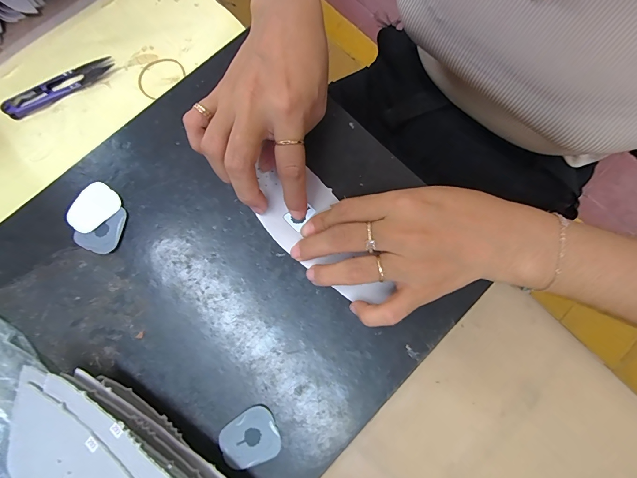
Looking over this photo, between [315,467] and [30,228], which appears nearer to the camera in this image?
[315,467]

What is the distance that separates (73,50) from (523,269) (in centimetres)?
42.5

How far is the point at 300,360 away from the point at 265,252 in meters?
0.083

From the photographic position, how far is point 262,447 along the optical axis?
0.215m

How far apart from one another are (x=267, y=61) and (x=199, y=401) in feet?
0.765

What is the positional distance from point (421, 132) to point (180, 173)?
0.252 meters

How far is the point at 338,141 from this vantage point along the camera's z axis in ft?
0.867

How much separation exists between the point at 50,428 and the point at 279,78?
0.247m

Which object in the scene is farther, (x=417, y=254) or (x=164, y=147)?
(x=164, y=147)

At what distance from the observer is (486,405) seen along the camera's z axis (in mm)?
243

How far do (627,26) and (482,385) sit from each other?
0.237 m

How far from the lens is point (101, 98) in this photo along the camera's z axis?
0.979 ft

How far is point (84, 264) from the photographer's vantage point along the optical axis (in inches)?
9.47

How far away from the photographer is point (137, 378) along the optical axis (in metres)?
0.225

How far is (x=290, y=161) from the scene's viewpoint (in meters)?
0.211

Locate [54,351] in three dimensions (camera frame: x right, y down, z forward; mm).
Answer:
(-188, 80, 227)

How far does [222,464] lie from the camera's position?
0.700 feet

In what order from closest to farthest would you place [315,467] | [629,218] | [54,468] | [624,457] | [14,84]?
[54,468], [315,467], [624,457], [14,84], [629,218]

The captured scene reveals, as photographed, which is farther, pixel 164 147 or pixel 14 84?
pixel 14 84

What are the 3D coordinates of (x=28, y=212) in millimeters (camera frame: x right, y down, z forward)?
(-227, -21, 250)

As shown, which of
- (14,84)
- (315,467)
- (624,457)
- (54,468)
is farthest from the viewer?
(14,84)

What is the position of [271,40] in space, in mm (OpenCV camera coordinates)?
(-31, -132, 211)

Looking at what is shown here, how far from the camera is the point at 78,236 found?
24.2cm
